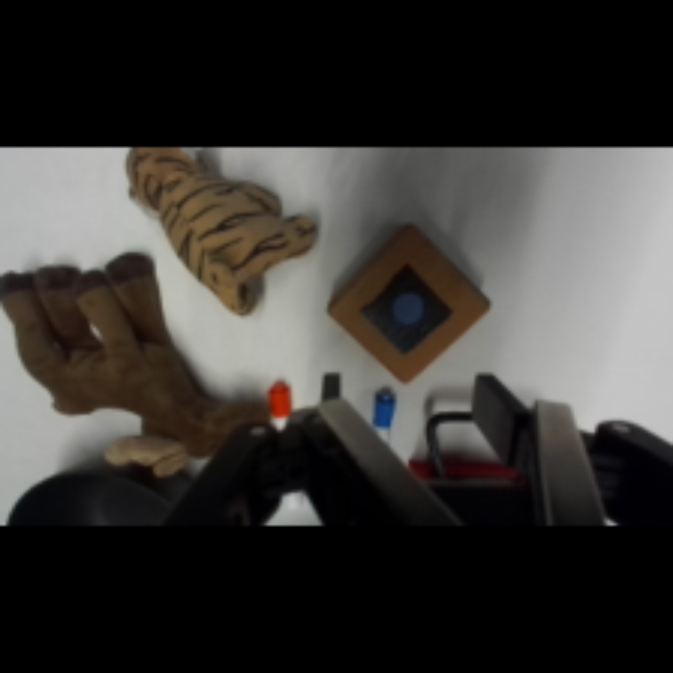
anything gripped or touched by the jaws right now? It doesn't look like the gripper is holding anything; the jaws are open.
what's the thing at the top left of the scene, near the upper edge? a striped toy tiger
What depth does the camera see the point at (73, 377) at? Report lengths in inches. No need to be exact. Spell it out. Eleven inches.
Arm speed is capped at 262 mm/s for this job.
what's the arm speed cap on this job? 262 mm/s
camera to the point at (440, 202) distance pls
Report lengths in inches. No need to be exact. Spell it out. Eleven inches.
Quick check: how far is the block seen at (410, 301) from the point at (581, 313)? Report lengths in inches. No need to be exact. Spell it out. Six inches.
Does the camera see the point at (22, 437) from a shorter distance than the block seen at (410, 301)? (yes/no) No.
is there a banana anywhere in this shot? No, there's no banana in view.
